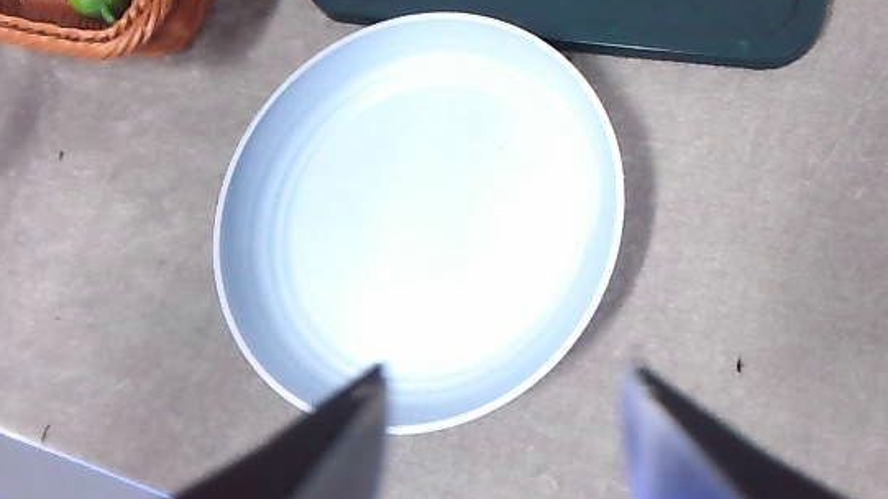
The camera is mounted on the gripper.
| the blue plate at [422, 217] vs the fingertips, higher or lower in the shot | higher |
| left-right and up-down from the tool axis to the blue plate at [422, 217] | left by 42 mm, down by 49 mm |
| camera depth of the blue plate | 361 mm |
